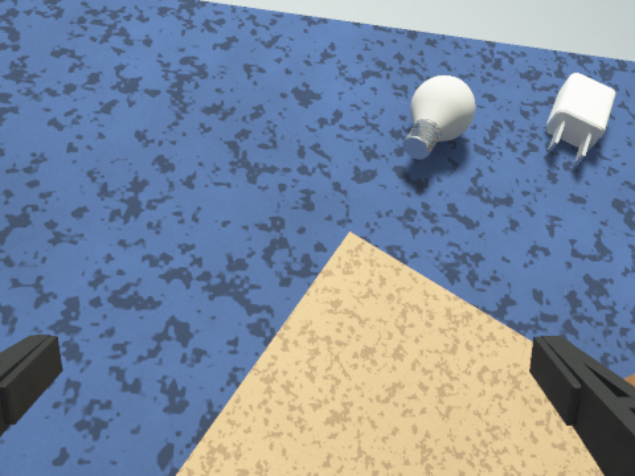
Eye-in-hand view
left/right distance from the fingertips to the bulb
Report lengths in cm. right by 5.1
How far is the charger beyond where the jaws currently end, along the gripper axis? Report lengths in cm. 15.9
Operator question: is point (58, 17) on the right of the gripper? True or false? False.
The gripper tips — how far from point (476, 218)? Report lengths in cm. 14.4
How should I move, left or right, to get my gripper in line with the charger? right
